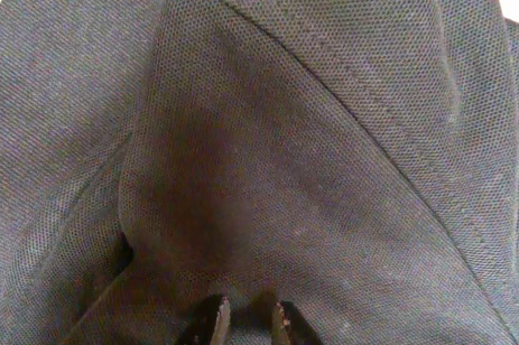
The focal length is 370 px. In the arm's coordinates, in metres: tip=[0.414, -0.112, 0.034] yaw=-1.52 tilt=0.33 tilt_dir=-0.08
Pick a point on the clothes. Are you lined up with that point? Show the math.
Clothes: pixel (263, 152)
Where the gripper would land: (248, 297)
Gap right in the picture ≈ 0.004 m
Gap up in the picture ≈ 0.042 m
Picture right, in the arm's axes = (cos(yaw), sin(yaw)) = (cos(-1.52), sin(-1.52)) = (0.051, -0.999)
Picture up, in the arm's axes = (-sin(yaw), cos(yaw)) = (0.999, 0.051)
Move = gap right × picture right + gap up × picture up = 0.004 × (0.051, -0.999) + 0.042 × (0.999, 0.051) = (0.042, -0.002) m
New position = tip + move = (0.414, -0.112) + (0.042, -0.002) = (0.456, -0.114) m
Distance to move = √(0.042² + (-0.002)²) = 0.042 m
Lined up (within 0.02 m)? 0.042 ≥ 0.02, so no
